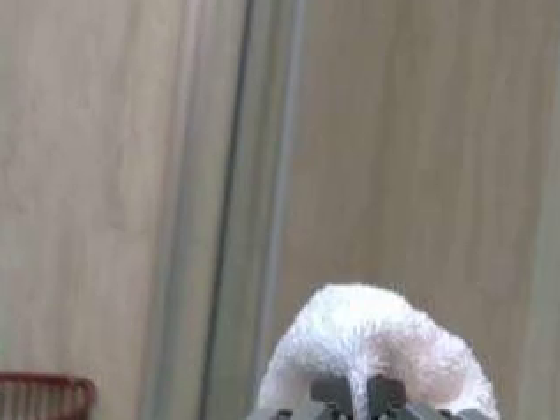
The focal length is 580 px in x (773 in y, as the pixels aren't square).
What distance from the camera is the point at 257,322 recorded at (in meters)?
0.611

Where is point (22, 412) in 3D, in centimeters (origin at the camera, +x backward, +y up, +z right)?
(-91.6, -23.3, -39.2)

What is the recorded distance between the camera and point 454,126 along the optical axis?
1.169 metres

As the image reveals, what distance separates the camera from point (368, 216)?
1112 millimetres

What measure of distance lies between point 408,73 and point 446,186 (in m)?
0.192

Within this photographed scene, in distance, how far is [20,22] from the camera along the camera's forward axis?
3.017 feet

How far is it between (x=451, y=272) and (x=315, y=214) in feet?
1.050

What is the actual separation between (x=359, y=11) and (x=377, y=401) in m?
0.979

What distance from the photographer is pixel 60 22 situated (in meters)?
0.938

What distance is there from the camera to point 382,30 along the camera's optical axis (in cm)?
110.9

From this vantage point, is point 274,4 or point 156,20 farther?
point 156,20

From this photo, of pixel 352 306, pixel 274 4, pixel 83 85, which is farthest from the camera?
pixel 83 85

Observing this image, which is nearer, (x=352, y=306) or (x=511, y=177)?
(x=352, y=306)

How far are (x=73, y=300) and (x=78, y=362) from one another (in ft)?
0.249

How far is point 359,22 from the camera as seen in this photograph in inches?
43.04

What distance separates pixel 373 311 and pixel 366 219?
92.5 centimetres

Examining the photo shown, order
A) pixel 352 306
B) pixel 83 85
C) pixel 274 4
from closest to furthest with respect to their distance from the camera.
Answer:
pixel 352 306, pixel 274 4, pixel 83 85

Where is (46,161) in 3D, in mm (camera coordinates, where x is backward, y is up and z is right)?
(-937, 57, -363)

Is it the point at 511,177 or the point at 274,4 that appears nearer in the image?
the point at 274,4

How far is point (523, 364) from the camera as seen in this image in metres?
1.225

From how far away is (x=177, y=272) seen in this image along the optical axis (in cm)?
95.4

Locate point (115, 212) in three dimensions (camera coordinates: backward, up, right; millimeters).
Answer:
(-970, -3, -266)

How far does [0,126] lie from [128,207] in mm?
208
